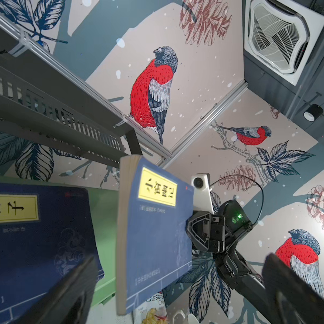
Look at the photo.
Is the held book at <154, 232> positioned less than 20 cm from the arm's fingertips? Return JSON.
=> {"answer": true}
